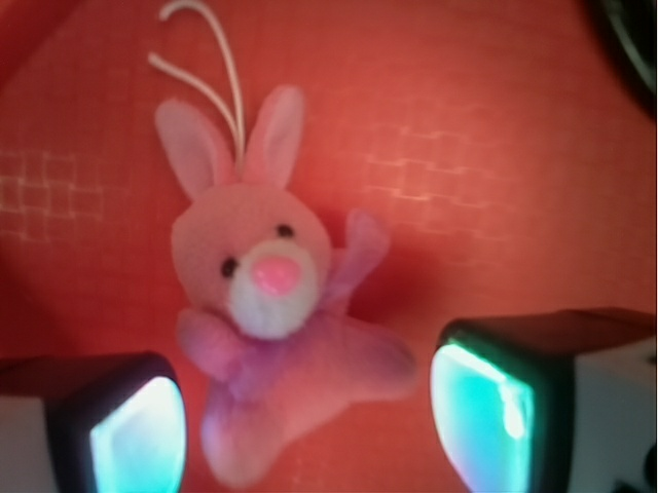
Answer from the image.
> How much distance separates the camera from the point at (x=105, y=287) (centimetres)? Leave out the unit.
9.8
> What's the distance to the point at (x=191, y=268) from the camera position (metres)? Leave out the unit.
0.070
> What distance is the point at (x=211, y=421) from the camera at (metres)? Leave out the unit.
0.063
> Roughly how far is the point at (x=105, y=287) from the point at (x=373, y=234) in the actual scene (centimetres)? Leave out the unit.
7.9
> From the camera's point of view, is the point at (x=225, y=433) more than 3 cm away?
Yes
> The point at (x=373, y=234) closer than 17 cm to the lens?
Yes
